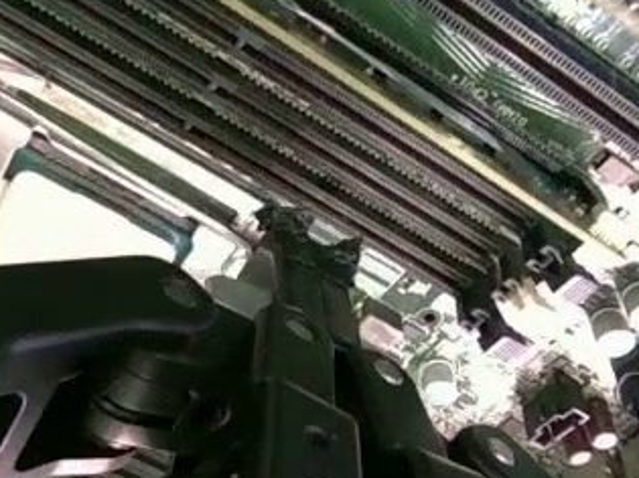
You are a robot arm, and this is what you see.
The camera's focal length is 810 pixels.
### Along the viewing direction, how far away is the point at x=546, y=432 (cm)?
20.1

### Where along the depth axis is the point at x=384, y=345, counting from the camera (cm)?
19.0

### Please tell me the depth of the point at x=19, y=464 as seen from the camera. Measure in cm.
9.6

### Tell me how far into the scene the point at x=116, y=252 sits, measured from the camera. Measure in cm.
17.5

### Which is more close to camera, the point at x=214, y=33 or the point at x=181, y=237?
point at x=214, y=33

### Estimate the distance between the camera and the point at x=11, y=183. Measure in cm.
16.6

